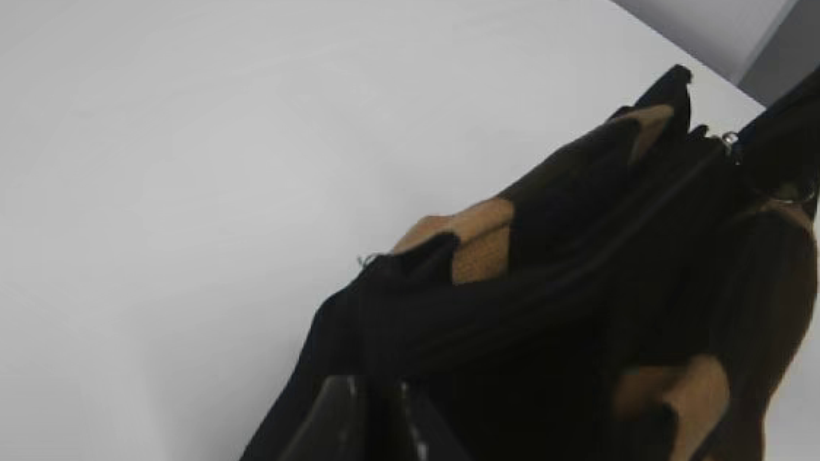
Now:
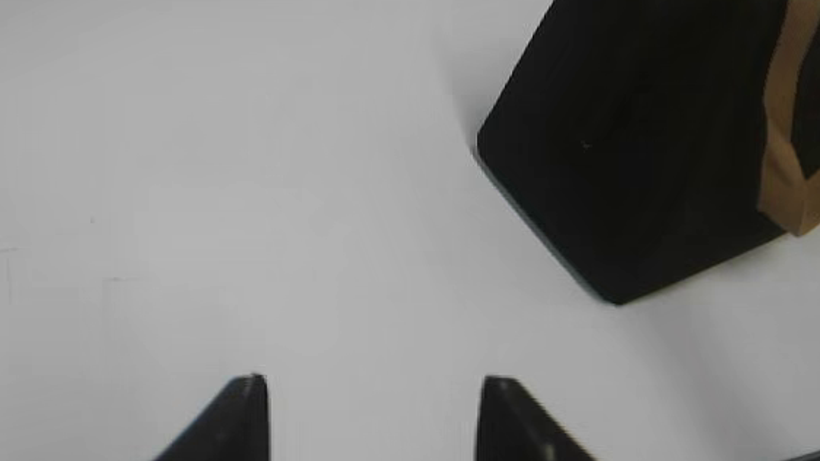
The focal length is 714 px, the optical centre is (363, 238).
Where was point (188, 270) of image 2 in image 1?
out of view
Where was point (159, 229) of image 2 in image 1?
out of view
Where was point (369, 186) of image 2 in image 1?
out of view
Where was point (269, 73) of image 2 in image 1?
out of view
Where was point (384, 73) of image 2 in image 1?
[0, 459]
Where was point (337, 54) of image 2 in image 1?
out of view
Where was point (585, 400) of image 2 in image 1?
out of view
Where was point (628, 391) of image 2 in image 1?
out of view
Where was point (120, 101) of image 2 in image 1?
out of view
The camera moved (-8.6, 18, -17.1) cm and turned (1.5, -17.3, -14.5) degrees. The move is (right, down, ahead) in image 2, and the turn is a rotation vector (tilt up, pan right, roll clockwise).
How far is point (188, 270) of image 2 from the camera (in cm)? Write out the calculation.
In image 1: out of view, so can't triangulate
Depth: about 36.9 cm
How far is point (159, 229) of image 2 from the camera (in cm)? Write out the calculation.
In image 1: out of view, so can't triangulate
Depth: about 38.3 cm
